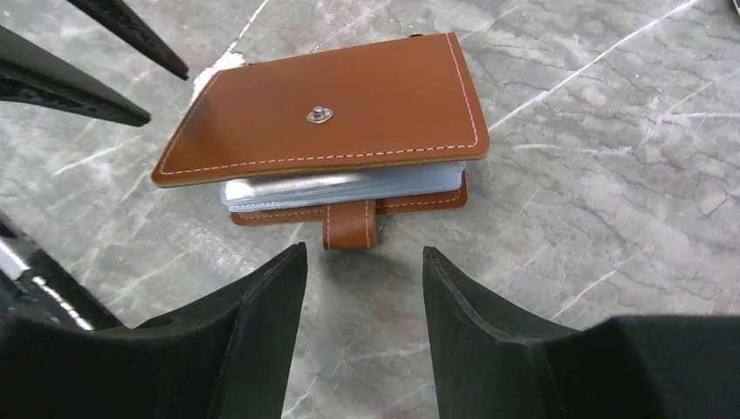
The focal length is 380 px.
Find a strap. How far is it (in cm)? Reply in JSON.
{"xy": [347, 216], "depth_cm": 15.2}
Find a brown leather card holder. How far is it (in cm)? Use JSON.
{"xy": [363, 106], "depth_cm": 12.7}
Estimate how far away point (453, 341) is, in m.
0.084
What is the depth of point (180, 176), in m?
0.115
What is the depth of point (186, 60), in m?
0.187
